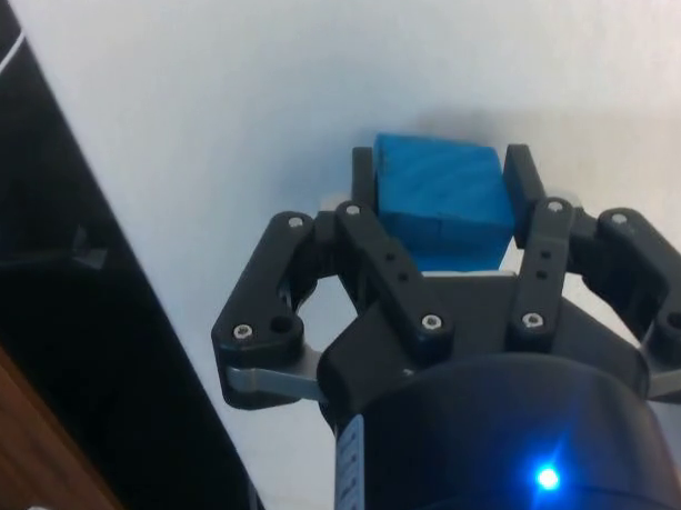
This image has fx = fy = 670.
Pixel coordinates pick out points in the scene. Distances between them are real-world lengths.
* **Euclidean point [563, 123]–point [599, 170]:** 2.9 cm
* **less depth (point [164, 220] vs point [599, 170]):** Point [599, 170]
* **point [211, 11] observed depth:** 26.8 cm
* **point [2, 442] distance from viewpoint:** 65.5 cm
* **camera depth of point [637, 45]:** 24.6 cm
